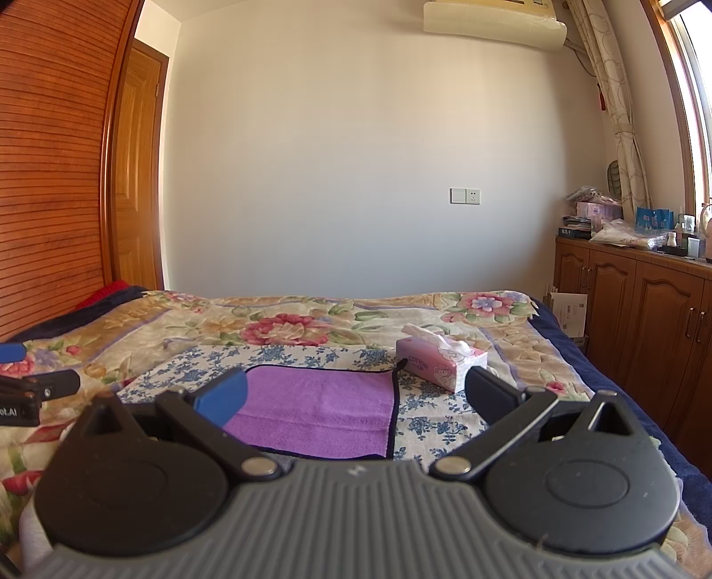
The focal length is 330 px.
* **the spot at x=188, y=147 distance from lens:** 1.82 m
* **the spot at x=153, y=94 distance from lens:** 1.61 m
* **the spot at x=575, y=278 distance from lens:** 1.49 m
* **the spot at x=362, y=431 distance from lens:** 0.42 m
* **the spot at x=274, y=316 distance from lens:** 1.02 m
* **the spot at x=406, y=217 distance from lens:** 1.80 m
